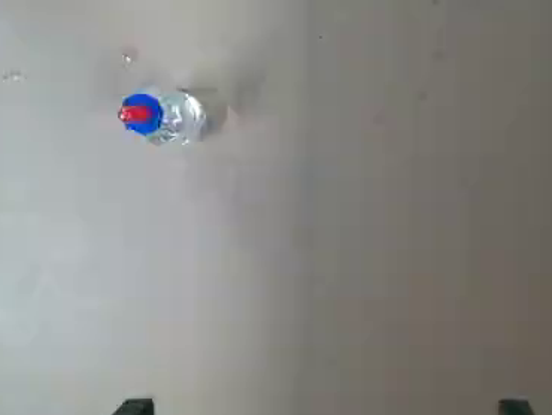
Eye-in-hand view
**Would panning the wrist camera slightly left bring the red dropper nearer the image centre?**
Yes

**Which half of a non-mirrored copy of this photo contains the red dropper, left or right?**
Left

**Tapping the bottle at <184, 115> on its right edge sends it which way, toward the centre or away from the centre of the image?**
Away from the centre

